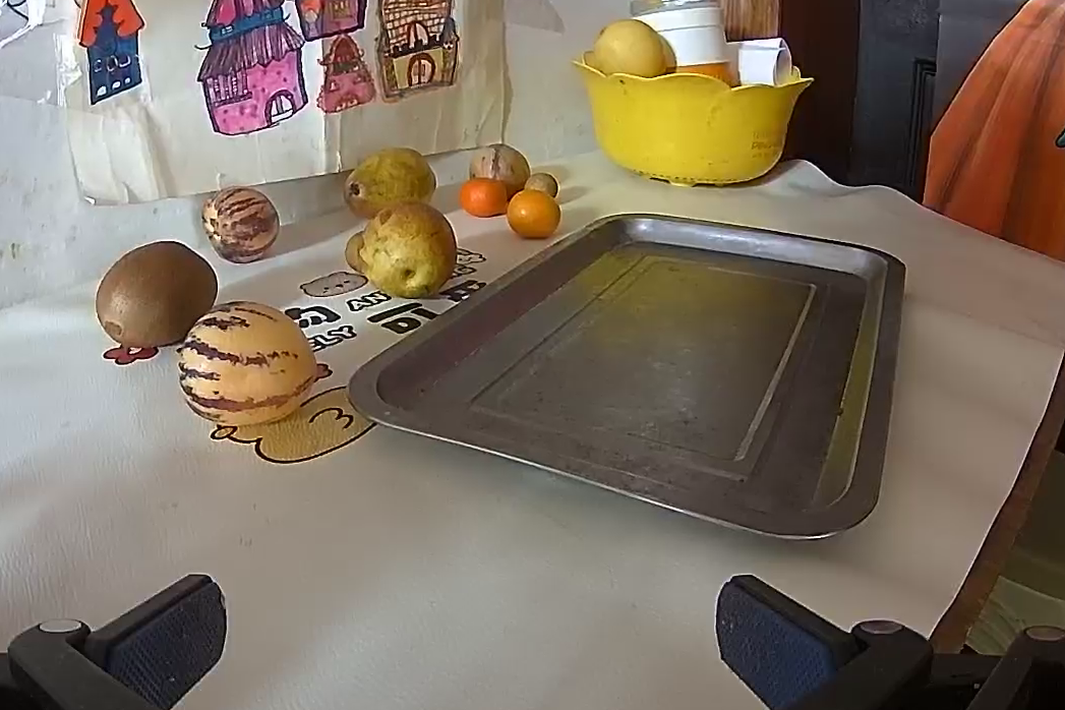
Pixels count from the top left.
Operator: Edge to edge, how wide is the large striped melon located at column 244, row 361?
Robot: ~5.2 centimetres
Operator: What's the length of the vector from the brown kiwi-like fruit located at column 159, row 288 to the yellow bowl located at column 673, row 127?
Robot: ~41.7 centimetres
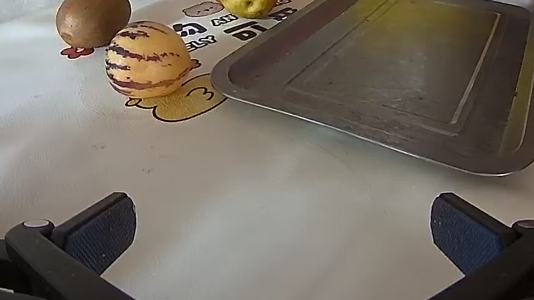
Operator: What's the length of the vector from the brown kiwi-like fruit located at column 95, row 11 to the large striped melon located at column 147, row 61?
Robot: ~11.5 centimetres
